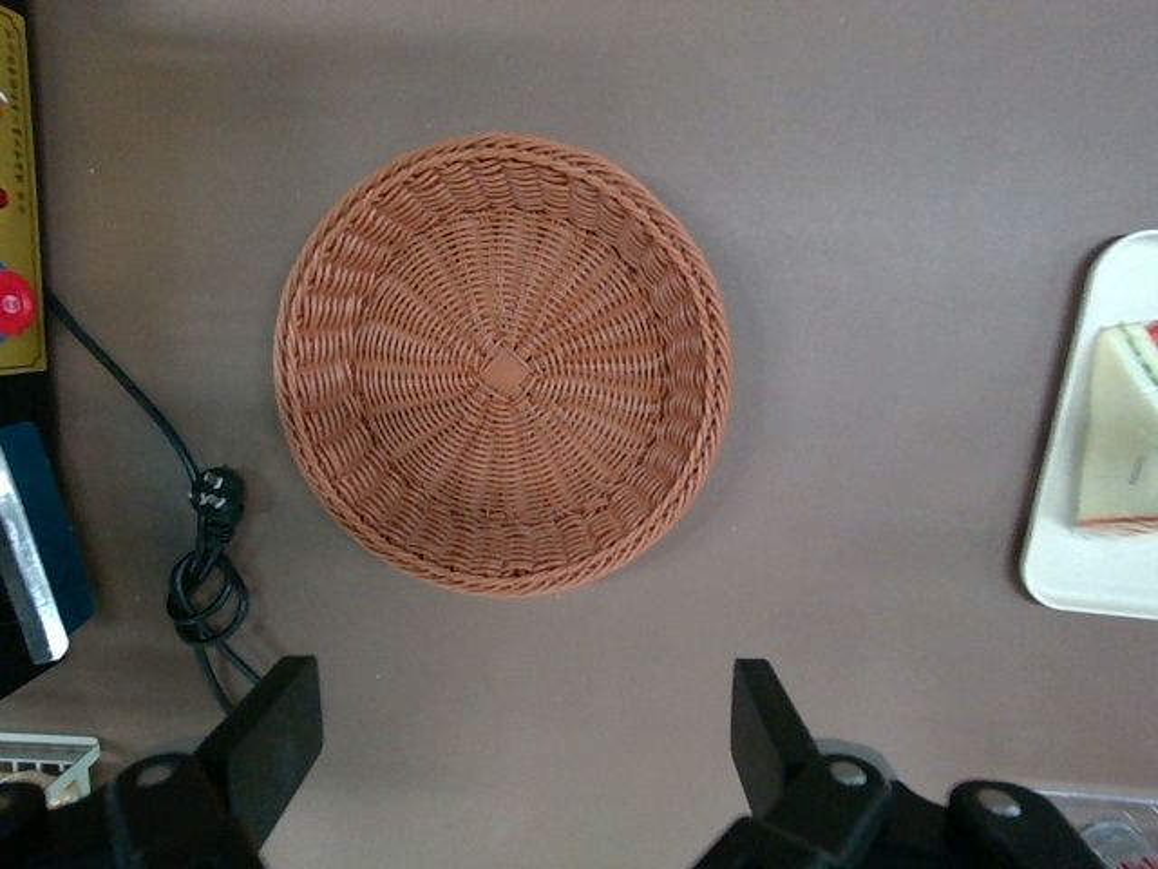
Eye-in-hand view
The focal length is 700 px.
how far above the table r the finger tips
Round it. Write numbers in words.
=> thirty-five centimetres
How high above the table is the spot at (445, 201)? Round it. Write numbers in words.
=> three centimetres
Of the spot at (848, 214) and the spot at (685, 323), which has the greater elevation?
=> the spot at (685, 323)
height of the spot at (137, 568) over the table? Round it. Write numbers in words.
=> zero centimetres
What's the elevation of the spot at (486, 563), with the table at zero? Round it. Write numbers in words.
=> four centimetres
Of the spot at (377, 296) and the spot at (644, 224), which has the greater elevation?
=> the spot at (644, 224)
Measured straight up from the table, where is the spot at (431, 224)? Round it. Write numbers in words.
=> two centimetres
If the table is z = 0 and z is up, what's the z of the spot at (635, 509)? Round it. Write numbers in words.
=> four centimetres
